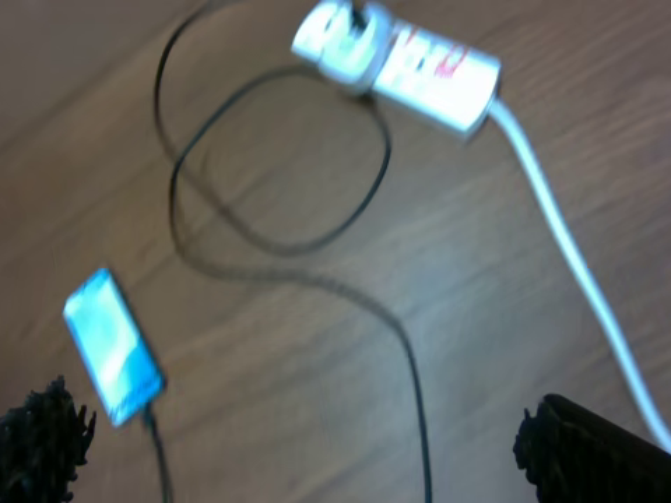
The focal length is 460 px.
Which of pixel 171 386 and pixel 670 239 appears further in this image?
pixel 171 386

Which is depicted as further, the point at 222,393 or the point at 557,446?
the point at 222,393

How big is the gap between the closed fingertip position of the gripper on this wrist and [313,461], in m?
0.344

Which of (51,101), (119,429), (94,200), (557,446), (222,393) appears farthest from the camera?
(51,101)

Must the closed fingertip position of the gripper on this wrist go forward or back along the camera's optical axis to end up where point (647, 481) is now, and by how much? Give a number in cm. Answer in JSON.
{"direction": "back", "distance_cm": 2.8}

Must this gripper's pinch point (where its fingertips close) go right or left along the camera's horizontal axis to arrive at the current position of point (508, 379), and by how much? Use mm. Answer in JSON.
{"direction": "right", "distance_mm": 142}

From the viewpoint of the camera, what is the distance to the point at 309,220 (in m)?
0.445

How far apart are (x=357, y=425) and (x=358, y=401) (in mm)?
20

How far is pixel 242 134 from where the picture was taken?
19.15 inches

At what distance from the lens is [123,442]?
0.465 metres

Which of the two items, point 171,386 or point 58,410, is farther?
point 171,386

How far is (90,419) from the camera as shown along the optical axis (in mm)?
482

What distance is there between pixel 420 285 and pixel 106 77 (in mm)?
477

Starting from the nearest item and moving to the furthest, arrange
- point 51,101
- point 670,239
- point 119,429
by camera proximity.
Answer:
point 670,239
point 119,429
point 51,101

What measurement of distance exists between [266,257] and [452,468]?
0.816ft

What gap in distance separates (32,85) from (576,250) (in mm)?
633

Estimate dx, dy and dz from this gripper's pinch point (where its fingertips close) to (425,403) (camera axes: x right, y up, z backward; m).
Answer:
(0.080, -0.093, -0.289)

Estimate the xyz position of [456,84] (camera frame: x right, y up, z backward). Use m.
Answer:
(0.104, 0.144, -0.395)

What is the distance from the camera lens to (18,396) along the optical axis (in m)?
0.519

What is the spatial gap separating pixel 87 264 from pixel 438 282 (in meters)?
0.402

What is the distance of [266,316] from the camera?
0.441 meters

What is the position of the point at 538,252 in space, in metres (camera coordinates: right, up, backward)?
(0.166, -0.001, -0.378)

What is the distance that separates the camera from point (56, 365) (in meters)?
0.510

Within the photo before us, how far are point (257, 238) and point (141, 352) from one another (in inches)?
6.79

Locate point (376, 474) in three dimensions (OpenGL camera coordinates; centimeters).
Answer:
(3.5, -18.9, -38.5)

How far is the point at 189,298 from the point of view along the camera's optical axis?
471 millimetres

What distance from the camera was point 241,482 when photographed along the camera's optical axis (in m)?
0.419
